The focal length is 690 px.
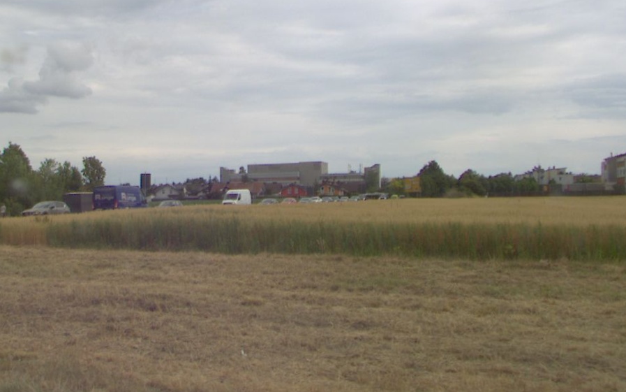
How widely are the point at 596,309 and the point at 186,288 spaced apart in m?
6.33

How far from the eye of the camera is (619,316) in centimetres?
1025

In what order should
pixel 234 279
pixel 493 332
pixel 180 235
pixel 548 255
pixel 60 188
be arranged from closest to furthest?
1. pixel 493 332
2. pixel 234 279
3. pixel 548 255
4. pixel 180 235
5. pixel 60 188

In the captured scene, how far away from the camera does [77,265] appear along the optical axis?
613 inches

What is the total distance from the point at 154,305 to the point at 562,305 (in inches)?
241

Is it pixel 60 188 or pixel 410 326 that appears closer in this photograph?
pixel 410 326

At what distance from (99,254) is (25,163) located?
55426mm

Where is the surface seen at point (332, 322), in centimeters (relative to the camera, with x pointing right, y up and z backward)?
(23, -163, -943)

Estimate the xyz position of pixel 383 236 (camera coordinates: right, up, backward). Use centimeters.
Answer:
(183, -106, -1948)

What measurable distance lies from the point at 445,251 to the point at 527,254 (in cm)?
190

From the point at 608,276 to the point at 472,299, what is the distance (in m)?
4.72

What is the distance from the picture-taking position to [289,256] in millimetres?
18268

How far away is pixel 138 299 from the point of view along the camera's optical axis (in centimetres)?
1062

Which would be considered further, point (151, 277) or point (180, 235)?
point (180, 235)

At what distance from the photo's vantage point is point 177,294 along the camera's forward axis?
38.2 feet

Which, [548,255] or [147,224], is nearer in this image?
[548,255]

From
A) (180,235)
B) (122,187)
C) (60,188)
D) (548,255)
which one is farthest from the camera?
(60,188)

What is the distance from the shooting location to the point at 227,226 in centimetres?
2065

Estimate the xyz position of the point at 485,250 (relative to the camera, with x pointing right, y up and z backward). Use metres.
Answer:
(4.30, -1.34, -18.91)

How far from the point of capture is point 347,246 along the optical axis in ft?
62.4

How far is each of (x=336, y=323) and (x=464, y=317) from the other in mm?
1764

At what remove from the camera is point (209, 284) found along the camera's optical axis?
12889 millimetres

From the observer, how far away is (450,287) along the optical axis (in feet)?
42.4
